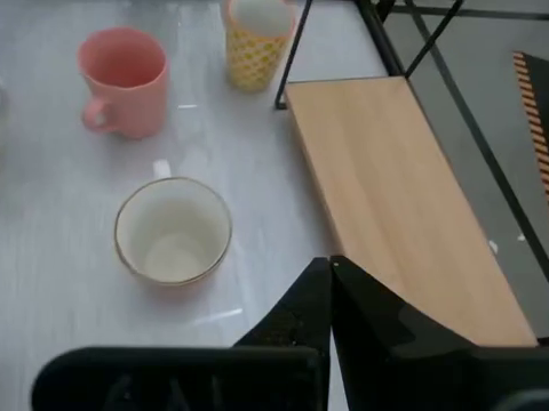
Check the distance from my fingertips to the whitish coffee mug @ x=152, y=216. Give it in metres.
Approximately 0.245 m

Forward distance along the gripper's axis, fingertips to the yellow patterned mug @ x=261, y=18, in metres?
Approximately 0.400 m

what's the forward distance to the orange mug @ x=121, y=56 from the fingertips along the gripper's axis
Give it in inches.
Approximately 13.2 in

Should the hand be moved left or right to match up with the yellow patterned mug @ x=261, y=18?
Left

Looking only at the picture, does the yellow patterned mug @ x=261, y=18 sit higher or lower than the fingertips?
Higher

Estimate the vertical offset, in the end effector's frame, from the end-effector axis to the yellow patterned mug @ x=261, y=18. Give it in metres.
0.113 m up

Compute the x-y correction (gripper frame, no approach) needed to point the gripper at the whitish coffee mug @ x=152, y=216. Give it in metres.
0.130 m left, 0.063 m down

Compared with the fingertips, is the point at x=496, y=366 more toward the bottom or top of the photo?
Bottom

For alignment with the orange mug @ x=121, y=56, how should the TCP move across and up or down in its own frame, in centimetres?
19.5 cm left, 6.9 cm up

